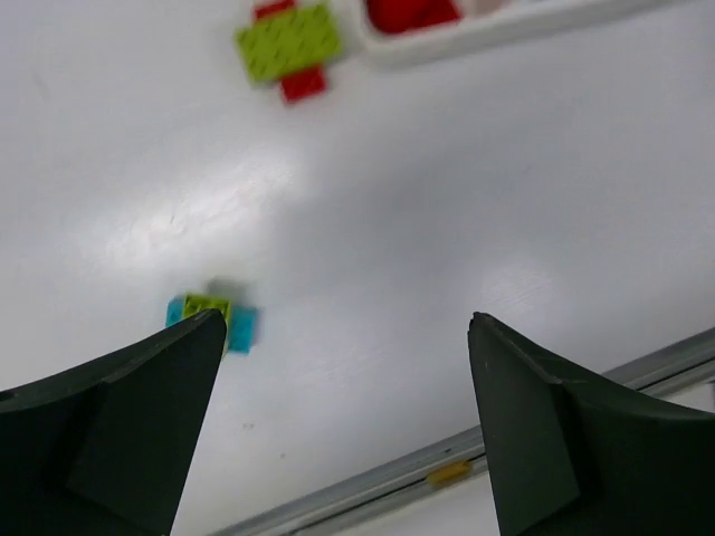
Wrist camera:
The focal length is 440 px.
1. To reach the small yellow-green plastic brick at (288,41), which way would the white tray at (525,19) need to slide across the image, right or left?
left
2. moving the gripper 400 millimetres forward: do the fingertips end up past the white tray at (525,19)?
yep
